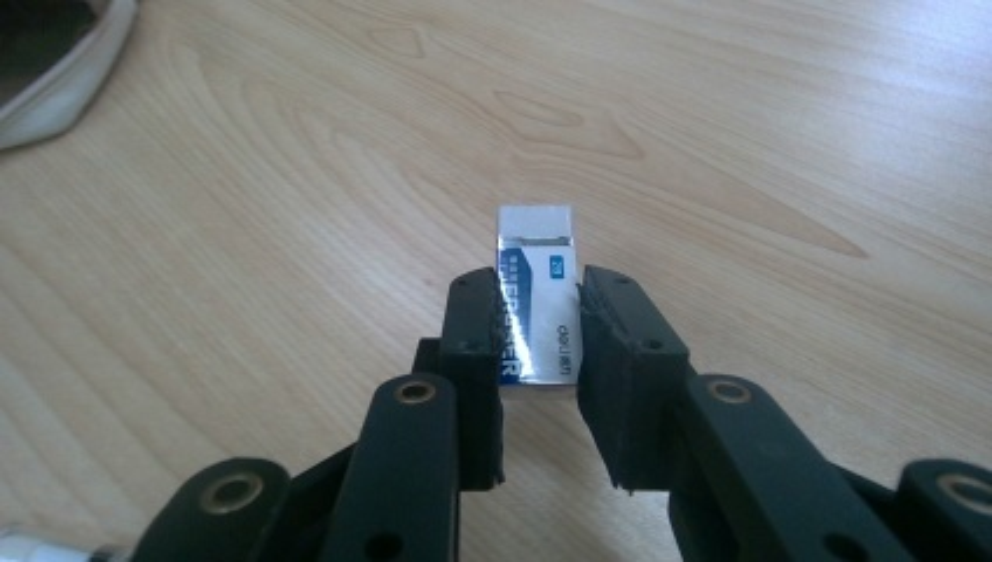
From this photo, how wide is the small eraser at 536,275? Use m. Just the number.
0.014

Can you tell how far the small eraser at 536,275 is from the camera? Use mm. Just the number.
96

